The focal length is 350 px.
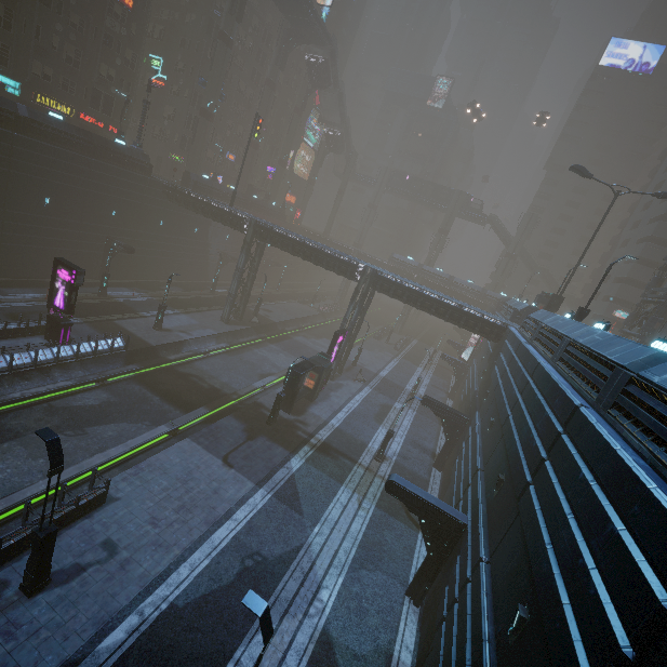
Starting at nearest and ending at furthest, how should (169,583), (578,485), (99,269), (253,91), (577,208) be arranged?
1. (578,485)
2. (169,583)
3. (99,269)
4. (253,91)
5. (577,208)

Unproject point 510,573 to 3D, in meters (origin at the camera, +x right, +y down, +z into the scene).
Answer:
(4.88, 6.60, 9.60)

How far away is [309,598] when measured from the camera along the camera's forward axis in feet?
46.9

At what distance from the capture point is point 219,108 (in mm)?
54811

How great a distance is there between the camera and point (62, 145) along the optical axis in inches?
1201

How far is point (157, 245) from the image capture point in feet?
139

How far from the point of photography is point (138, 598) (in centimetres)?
1218

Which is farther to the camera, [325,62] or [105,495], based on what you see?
[325,62]

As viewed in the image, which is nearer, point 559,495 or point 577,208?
point 559,495

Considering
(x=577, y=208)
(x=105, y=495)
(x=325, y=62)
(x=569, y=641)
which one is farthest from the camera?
(x=577, y=208)

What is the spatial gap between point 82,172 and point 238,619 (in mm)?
37184

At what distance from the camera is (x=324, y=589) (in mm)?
14899

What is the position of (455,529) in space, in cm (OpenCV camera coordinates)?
(511, 817, 1456)

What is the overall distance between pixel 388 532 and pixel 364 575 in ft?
11.2

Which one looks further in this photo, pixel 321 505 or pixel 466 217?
pixel 466 217

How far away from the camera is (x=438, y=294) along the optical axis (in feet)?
97.3

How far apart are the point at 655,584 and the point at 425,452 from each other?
24.8m

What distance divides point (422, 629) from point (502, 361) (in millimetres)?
16042

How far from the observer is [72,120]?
38.9 m

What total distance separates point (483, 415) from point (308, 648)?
15732 mm

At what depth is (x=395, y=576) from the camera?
55.0 feet

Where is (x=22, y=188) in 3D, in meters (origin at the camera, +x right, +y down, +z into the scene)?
(-25.76, -12.01, 28.57)

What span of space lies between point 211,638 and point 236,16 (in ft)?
195
